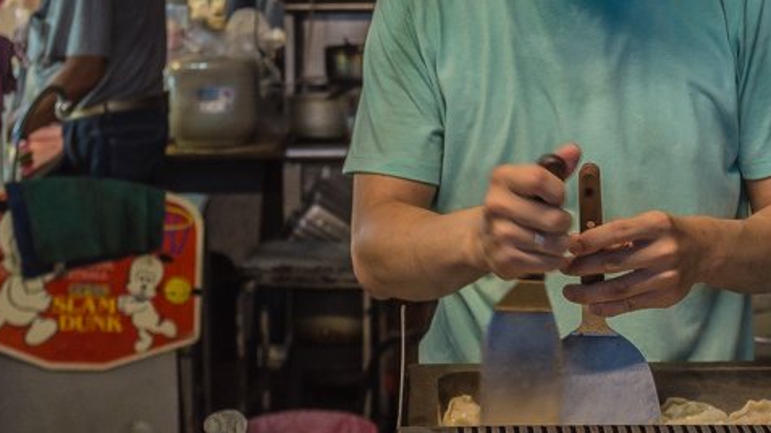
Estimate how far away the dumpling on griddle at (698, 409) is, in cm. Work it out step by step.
Opposite edges: (661, 415), (728, 415)
Actual span ≈ 7.1 cm
Span in the image = 728 − 661 = 67 px
Focal length ≈ 1600 px
Depth = focal length × actual span ÷ span in the image = 1600 × 7.1 ÷ 67 = 169.6 cm
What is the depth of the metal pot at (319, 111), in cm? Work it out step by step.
Opposite edges: (290, 114), (347, 114)
Actual span ≈ 20.9 cm
Span in the image = 347 − 290 = 57 px
Depth = focal length × actual span ÷ span in the image = 1600 × 20.9 ÷ 57 = 586.7 cm
